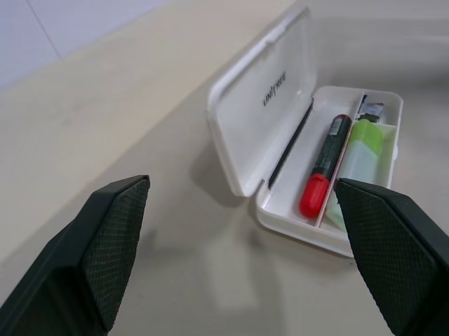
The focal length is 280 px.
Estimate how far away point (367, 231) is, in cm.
8.2
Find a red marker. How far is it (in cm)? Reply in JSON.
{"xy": [311, 203], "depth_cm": 19.5}
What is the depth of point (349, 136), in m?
0.240
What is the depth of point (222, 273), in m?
0.179
